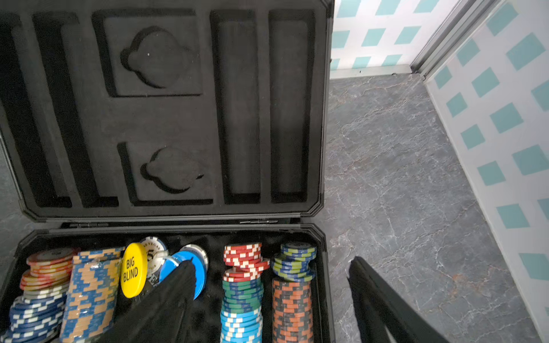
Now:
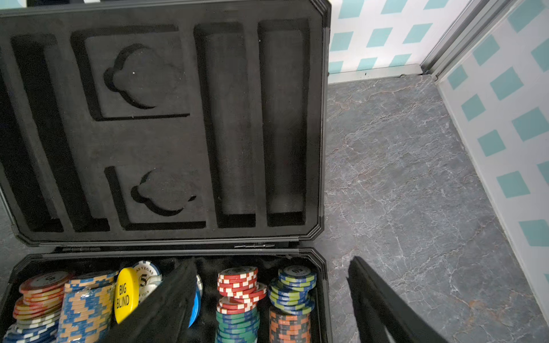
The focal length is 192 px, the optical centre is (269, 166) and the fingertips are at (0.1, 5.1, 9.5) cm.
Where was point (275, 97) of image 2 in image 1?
[281, 82]
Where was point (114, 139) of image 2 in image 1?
[128, 115]
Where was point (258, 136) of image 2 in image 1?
[265, 118]
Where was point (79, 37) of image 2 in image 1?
[98, 17]
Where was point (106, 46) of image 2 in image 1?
[124, 27]
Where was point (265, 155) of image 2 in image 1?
[271, 136]
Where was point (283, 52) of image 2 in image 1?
[289, 40]
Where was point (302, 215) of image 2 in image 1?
[303, 194]
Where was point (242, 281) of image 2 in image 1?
[248, 251]
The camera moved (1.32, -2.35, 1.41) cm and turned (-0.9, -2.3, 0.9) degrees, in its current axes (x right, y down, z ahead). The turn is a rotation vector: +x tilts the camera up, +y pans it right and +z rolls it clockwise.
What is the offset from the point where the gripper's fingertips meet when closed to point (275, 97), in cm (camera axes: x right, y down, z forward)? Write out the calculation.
In image 1: (281, 82)
Lens distortion: small, but non-square pixels can throw off triangulation
Depth ≈ 18.1 cm
Right of the camera ≈ 0.6 cm
Down from the camera ≈ -6.1 cm
From the fingertips = (right, down, depth) - fingertips = (0.6, -6.1, 18.1) - (0.1, 5.1, 9.5) = (0.5, -11.2, 8.6) cm
Between the fingers? no
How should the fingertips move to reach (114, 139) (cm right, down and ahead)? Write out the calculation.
In image 1: (128, 115)
Lens distortion: small
Without the rotation = (128, 115) rotated by (0.9, 2.3, -0.9) degrees = (138, 115)
Parallax in x = 138 - 114 = 24 px
Pixels from centre = 138 - 269 = -131 px
Depth = (focal length * move right - pixels from centre * move ahead) / parallax = (192 * 1.32 - (-131) * 1.41) / 24 = (253.44 - (-184.71)) / 24 = 438.15 / 24 = 18.3 cm
Right of the camera ≈ -14.8 cm
Down from the camera ≈ -2.3 cm
From the fingertips = (right, down, depth) - fingertips = (-14.8, -2.3, 18.3) - (0.1, 5.1, 9.5) = (-14.9, -7.4, 8.8) cm
Between the fingers? no
